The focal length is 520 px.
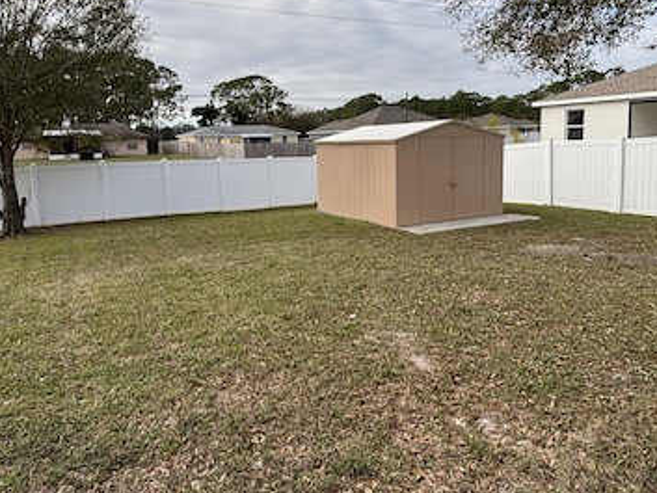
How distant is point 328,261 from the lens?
683 centimetres

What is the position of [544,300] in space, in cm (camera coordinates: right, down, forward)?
(196, 47, 495)

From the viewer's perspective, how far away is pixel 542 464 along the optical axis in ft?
8.38

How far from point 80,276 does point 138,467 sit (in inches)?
177

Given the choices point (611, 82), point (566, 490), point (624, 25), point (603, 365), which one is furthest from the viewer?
point (611, 82)

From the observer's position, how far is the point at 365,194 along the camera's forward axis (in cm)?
1025

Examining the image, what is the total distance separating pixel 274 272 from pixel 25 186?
23.7 feet

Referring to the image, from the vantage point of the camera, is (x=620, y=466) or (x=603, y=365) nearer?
(x=620, y=466)

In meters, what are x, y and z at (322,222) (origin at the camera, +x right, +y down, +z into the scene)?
(-0.13, -0.52, 10.38)

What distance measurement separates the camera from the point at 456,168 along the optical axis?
972 cm

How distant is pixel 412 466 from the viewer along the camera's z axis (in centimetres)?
258

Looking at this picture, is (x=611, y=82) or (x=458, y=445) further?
(x=611, y=82)

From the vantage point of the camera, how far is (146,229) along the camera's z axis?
1026 centimetres

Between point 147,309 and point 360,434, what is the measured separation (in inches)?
114

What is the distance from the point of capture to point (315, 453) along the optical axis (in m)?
2.69

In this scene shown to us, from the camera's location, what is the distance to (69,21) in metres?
8.76

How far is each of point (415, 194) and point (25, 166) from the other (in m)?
8.02

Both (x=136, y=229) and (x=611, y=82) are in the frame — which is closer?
(x=136, y=229)

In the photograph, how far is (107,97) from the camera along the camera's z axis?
9.45m

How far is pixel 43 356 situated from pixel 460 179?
773 centimetres

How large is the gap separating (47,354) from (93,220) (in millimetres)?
8234

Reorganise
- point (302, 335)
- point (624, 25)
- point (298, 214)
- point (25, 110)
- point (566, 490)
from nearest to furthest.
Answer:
point (566, 490) < point (302, 335) < point (624, 25) < point (25, 110) < point (298, 214)

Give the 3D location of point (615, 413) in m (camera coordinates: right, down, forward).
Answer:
(1.52, 0.88, 2.97)
